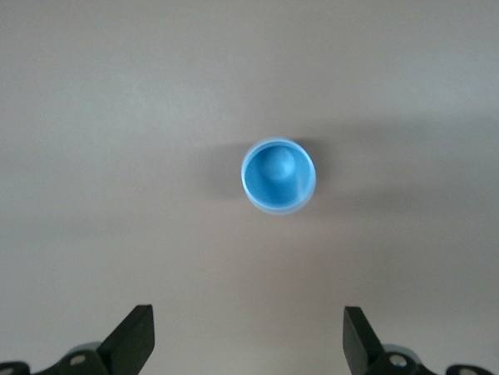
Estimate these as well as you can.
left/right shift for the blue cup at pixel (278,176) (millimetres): right: 23
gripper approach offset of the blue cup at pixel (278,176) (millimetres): 282
